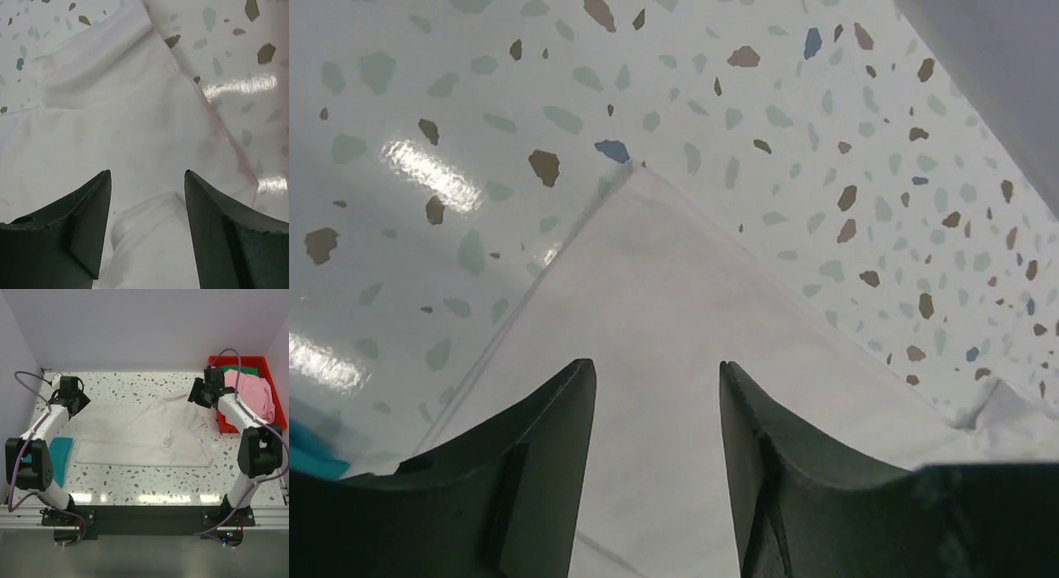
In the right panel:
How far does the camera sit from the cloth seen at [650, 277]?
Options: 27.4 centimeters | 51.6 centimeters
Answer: 27.4 centimeters
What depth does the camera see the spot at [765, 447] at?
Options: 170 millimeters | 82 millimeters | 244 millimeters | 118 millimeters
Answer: 82 millimeters
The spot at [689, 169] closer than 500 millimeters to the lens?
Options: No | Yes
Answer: Yes
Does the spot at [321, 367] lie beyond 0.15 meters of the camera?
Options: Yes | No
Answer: Yes
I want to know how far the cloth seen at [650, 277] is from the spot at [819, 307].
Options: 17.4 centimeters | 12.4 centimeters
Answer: 12.4 centimeters
